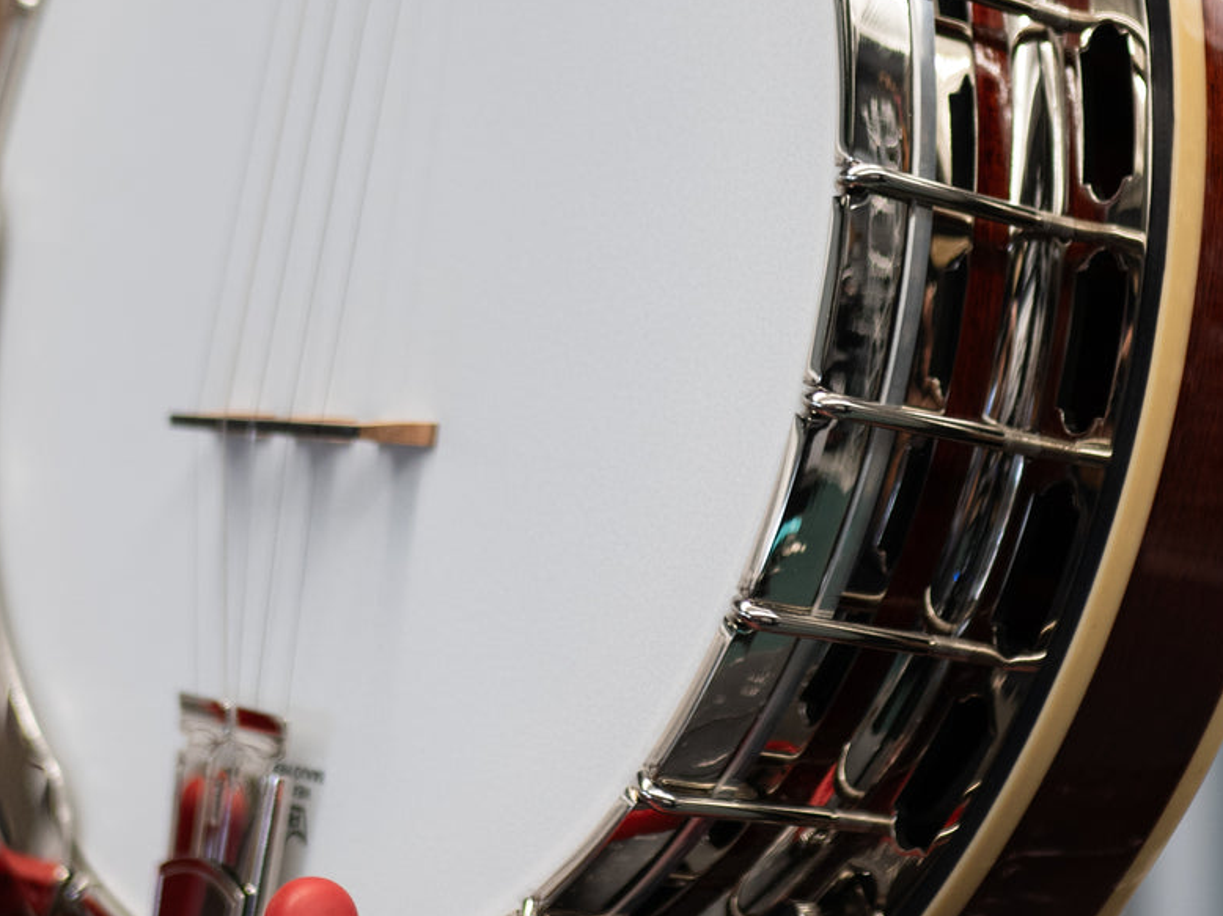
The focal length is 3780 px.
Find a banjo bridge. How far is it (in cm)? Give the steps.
Position in the image: (312, 428)
Edge pixels: (172, 421), (436, 436)
Span in pixels = sqrt((436 - 172)^2 + (436 - 421)^2) = 264 px
Real span ≈ 4.9 cm
Depth = focal length * real span / span in pixels = 3780 * 4.9 / 264 = 70.2 cm
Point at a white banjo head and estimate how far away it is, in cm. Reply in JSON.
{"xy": [415, 222], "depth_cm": 71.5}
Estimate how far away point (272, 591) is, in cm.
72.2
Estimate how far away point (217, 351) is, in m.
0.752
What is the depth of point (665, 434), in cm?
66.0
